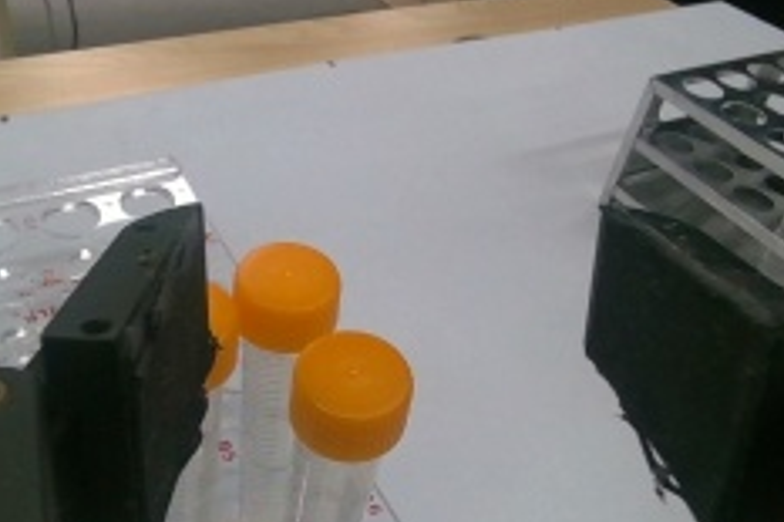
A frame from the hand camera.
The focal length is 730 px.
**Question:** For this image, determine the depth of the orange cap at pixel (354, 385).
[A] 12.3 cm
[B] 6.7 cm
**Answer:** A

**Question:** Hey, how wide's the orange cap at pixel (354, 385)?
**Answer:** 2.0 cm

